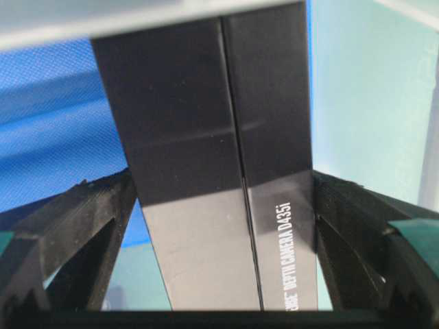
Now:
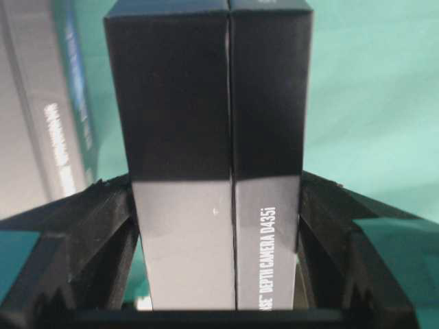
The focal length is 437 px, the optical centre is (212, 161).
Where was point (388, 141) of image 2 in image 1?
out of view
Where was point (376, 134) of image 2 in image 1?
out of view
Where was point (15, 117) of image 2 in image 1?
out of view
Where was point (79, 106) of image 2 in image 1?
out of view
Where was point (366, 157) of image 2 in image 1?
out of view
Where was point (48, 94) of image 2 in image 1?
out of view
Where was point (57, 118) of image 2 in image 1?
out of view
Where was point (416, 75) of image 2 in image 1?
out of view
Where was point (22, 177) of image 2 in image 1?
out of view
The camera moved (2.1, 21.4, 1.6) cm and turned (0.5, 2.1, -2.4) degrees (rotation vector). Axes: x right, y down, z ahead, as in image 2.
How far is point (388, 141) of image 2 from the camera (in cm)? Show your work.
Match in image 1: out of view, so can't triangulate
Depth by eye ≈ 40.4 cm
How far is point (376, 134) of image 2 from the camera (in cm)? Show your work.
Match in image 1: out of view, so can't triangulate
Depth by eye ≈ 39.7 cm
